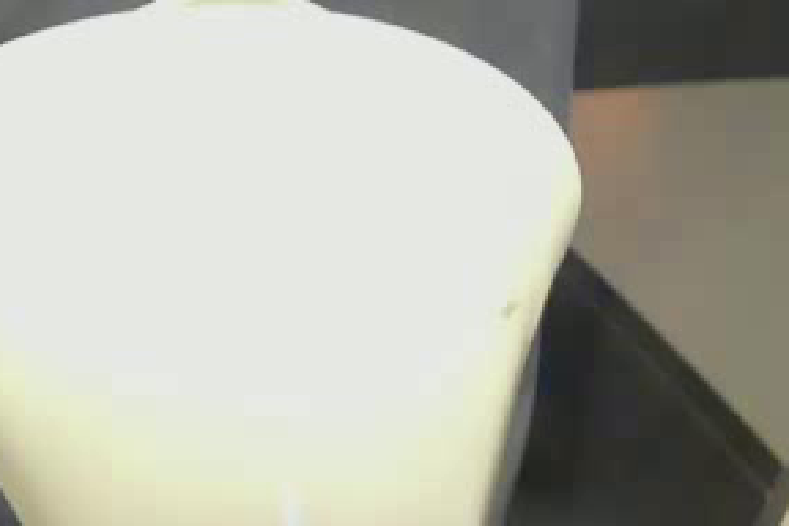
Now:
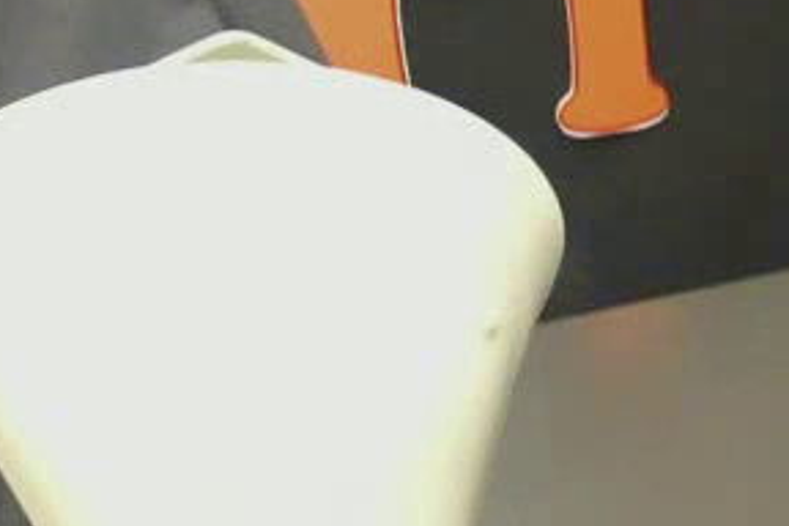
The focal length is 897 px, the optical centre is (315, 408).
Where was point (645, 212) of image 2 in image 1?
[628, 35]
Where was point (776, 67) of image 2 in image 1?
out of view
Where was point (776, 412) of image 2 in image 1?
out of view
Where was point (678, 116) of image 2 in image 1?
out of view
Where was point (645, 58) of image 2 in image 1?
out of view
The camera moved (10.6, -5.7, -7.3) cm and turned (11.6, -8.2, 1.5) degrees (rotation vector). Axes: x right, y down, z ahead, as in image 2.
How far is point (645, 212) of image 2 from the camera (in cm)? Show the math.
In image 1: (628, 35)
Lens distortion: too large to triangulate
Estimated depth ≈ 114.8 cm
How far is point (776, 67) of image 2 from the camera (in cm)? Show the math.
In image 1: out of view, so can't triangulate
Estimated depth ≈ 106.5 cm
